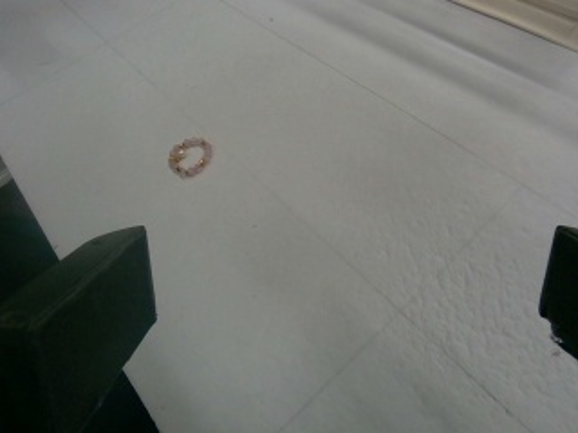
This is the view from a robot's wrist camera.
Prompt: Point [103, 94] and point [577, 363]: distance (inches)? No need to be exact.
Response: 12 inches

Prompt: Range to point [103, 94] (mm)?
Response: 286 millimetres

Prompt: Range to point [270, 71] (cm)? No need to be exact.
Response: 27 centimetres

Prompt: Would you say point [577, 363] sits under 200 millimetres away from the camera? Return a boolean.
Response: True

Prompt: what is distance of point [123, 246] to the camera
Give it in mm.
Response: 82 millimetres

